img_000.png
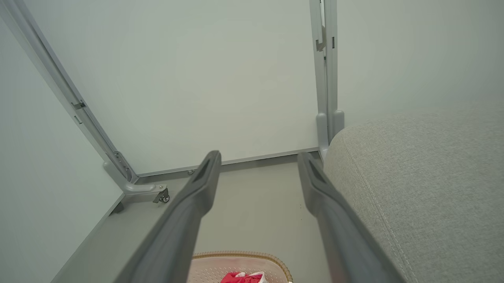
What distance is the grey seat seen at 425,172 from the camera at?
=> 10.6 inches
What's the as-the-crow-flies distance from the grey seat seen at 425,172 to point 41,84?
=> 42.9 inches
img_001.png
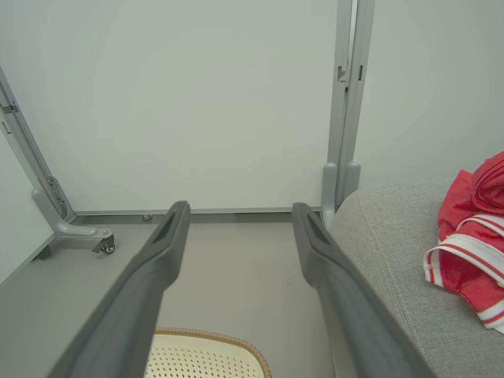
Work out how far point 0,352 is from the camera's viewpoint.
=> 22.5 inches
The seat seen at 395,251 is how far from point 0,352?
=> 37.3 inches
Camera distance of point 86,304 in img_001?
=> 27.4 inches
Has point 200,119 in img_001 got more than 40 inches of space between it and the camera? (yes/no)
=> no
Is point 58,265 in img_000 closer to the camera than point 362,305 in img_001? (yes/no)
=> no
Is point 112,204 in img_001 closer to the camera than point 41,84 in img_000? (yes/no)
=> no
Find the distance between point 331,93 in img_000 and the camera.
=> 28.4 inches
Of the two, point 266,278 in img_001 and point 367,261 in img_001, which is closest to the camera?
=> point 367,261 in img_001
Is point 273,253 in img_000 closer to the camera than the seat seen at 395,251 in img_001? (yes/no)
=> no
